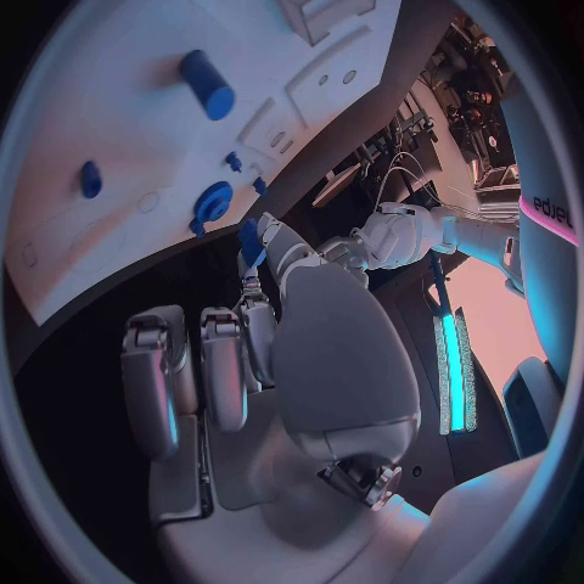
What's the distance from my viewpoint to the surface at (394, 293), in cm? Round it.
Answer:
It's roughly 232 cm from the lens.
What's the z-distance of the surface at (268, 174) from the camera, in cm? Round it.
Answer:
Estimated at 27 cm.
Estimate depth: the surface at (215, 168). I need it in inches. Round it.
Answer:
Close to 6 in.
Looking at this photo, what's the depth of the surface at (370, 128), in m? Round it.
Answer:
Maybe 0.38 m.
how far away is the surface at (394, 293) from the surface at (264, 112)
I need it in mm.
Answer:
Around 2809 mm, point to point.
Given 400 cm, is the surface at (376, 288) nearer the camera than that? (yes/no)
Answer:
Yes
